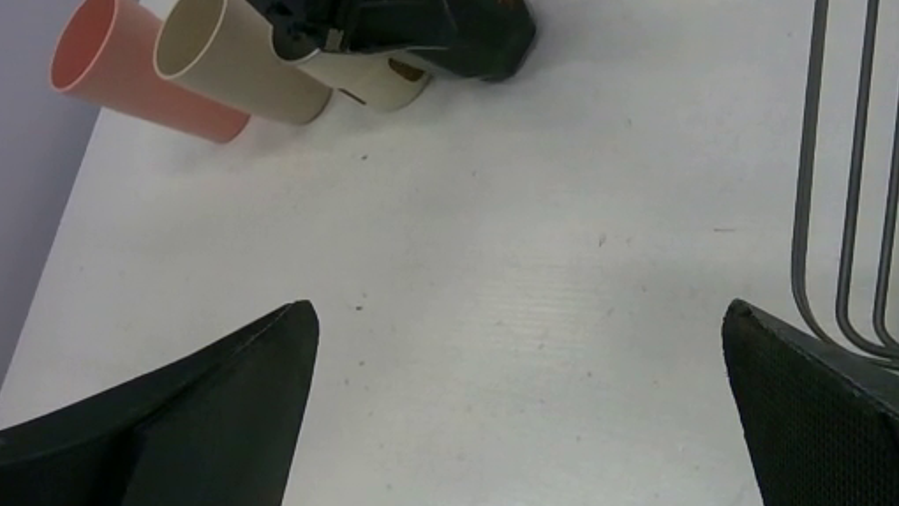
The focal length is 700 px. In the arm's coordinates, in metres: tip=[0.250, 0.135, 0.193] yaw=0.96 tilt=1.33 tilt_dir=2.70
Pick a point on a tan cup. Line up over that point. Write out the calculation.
Tan cup: at (212, 50)
Spot straight below the gripper: (758, 400)
Gap right in the picture ~ -0.283 m
Gap up in the picture ~ 0.224 m
Picture right, in the arm's axes = (cos(yaw), sin(yaw)) = (cos(0.96), sin(0.96)) = (0.574, 0.819)
Picture up, in the arm's axes = (-sin(yaw), cos(yaw)) = (-0.819, 0.574)
Move = gap right * picture right + gap up * picture up = -0.283 * (0.574, 0.819) + 0.224 * (-0.819, 0.574) = (-0.346, -0.103) m
Goal = tip + move = (0.250, 0.135) + (-0.346, -0.103) = (-0.096, 0.032) m
Length of the move = sqrt((-0.346)**2 + (-0.103)**2) = 0.361 m
Lined up before moving (within 0.02 m)? 0.361 >= 0.02, so no
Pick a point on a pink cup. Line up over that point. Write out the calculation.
Pink cup: at (106, 46)
Spot straight below the gripper: (758, 400)
Gap right in the picture ~ -0.374 m
Gap up in the picture ~ 0.248 m
Picture right, in the arm's axes = (cos(yaw), sin(yaw)) = (cos(0.96), sin(0.96)) = (0.574, 0.819)
Picture up, in the arm's axes = (-sin(yaw), cos(yaw)) = (-0.819, 0.574)
Move = gap right * picture right + gap up * picture up = -0.374 * (0.574, 0.819) + 0.248 * (-0.819, 0.574) = (-0.418, -0.164) m
Goal = tip + move = (0.250, 0.135) + (-0.418, -0.164) = (-0.168, -0.029) m
Length of the move = sqrt((-0.418)**2 + (-0.164)**2) = 0.449 m
Lined up before moving (within 0.02 m)? 0.449 >= 0.02, so no
